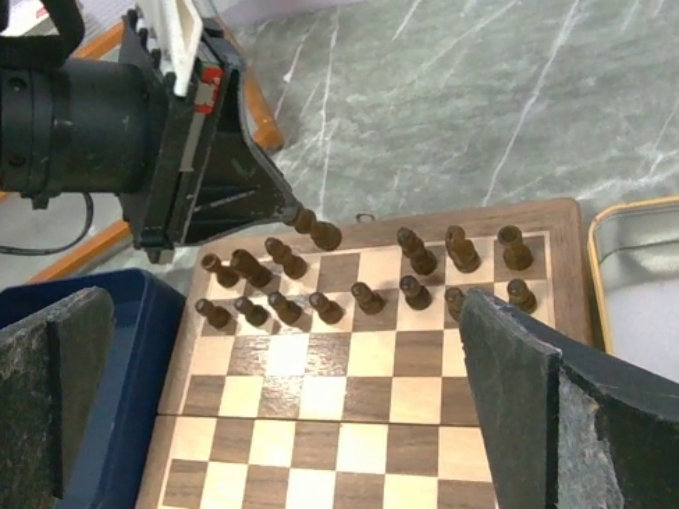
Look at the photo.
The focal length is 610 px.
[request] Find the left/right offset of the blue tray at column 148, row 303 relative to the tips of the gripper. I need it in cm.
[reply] The lateral move that lines the hand up with the blue tray at column 148, row 303 is 11.5 cm left.
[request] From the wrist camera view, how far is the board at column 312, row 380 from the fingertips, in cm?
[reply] Measured from the fingertips, the board at column 312, row 380 is 25.7 cm away.
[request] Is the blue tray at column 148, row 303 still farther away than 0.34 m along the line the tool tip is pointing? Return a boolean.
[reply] False
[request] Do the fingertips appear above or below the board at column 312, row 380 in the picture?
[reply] The fingertips appear above the board at column 312, row 380 in the picture.
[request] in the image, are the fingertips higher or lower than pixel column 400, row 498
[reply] The fingertips are higher in the image.
